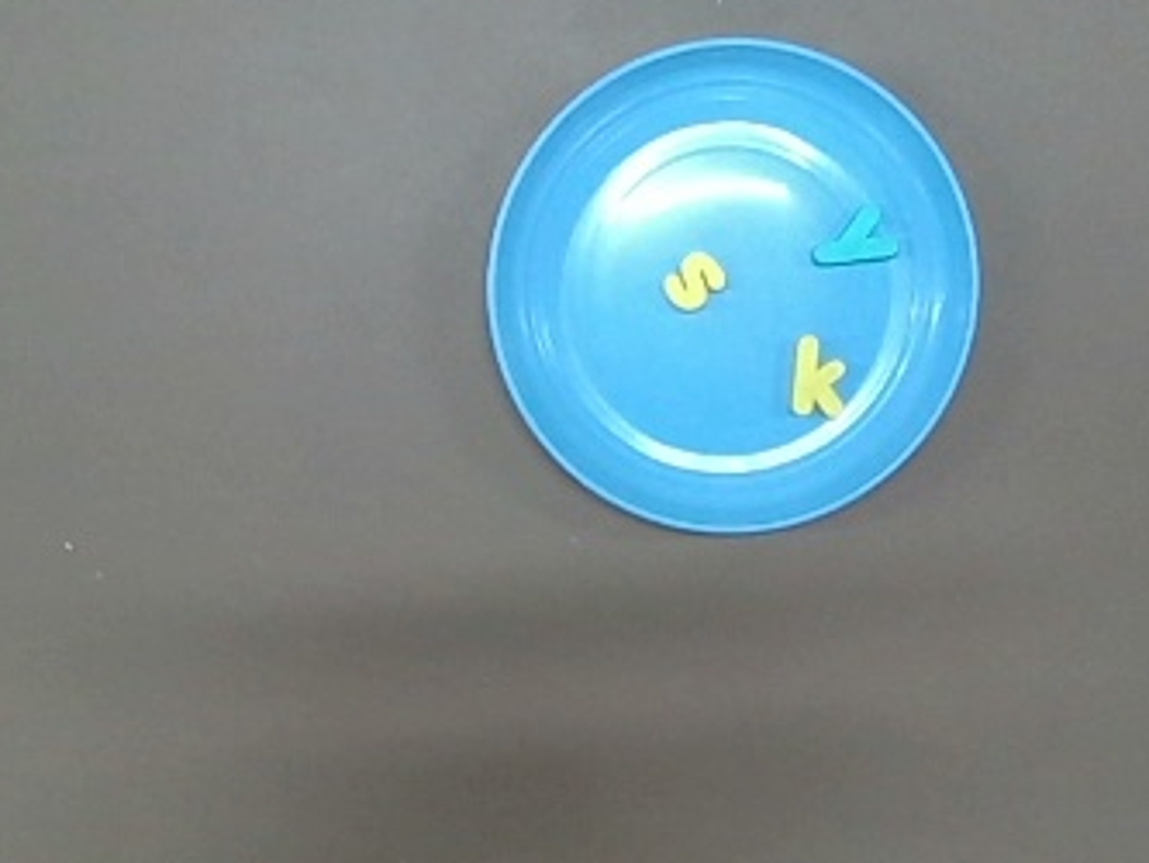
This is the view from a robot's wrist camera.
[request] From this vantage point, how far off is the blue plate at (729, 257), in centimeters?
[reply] about 55.1 cm
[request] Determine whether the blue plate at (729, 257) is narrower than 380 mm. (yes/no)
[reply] yes
